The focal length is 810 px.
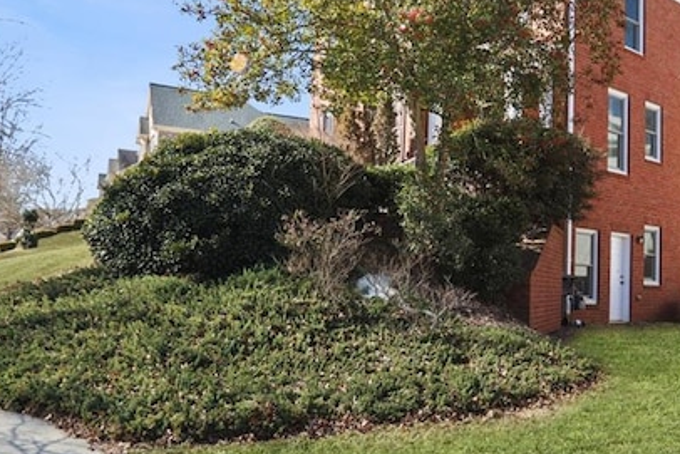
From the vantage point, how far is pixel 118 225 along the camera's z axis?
12639mm

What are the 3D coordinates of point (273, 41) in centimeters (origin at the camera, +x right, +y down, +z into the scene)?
(-103, -291, 1273)

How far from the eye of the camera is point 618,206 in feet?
53.4

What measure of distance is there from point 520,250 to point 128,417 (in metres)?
7.26

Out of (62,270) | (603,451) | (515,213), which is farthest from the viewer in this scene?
(62,270)

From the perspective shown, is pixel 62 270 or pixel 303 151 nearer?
pixel 303 151

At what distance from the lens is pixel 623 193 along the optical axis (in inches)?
647

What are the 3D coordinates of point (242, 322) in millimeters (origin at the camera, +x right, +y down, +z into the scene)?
(-1164, 1140, 9919)

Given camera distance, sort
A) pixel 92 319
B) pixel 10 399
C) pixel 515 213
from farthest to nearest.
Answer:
pixel 515 213 > pixel 92 319 > pixel 10 399

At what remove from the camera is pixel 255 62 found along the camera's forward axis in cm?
1285

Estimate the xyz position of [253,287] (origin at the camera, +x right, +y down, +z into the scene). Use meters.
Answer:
(-1.14, 0.80, 11.03)

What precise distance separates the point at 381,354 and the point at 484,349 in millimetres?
1356

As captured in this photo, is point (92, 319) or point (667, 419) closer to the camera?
point (667, 419)

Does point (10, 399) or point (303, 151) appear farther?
point (303, 151)

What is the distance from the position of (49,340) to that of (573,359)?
20.7ft

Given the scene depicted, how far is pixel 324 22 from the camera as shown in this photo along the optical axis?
41.0 feet

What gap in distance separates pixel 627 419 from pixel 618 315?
9236 mm

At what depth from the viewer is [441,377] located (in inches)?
343

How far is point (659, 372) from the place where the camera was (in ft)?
32.5

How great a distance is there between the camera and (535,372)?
9171 mm

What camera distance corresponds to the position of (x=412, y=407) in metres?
8.04

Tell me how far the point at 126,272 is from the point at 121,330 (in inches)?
117

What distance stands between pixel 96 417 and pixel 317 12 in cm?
730
